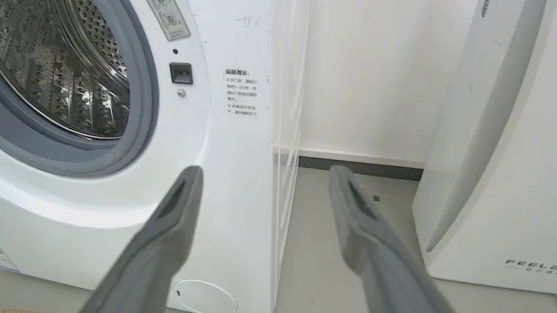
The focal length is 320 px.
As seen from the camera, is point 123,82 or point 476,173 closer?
point 476,173

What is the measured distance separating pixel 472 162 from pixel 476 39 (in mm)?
201

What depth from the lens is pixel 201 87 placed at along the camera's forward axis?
0.33 meters

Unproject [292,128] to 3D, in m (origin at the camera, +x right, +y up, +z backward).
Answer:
(0.023, 0.050, -0.580)

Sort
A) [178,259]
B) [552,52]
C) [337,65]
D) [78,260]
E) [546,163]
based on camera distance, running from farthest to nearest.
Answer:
[337,65]
[78,260]
[546,163]
[552,52]
[178,259]

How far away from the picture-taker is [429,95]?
0.80 metres

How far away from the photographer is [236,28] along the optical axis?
27.4 cm

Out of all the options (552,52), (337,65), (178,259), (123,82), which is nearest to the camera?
(178,259)

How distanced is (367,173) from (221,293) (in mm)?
582

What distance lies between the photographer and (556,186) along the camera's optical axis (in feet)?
1.60

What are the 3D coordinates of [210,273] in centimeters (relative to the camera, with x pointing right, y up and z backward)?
(-10.7, -18.6, -49.5)

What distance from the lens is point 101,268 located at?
1.802ft

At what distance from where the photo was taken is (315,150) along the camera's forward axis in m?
0.94

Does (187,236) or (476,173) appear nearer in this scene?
(187,236)

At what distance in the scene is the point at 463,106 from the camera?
22.48 inches

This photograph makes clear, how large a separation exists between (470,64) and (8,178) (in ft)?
2.56

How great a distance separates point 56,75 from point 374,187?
32.85 inches

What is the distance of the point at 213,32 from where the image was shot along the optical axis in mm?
278

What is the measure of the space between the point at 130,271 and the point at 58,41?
78.0 centimetres

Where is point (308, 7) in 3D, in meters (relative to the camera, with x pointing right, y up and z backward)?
(0.060, 0.302, -0.652)

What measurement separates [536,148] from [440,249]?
10.34 inches

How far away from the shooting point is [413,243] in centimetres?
75.4

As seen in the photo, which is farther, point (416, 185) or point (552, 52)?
point (416, 185)
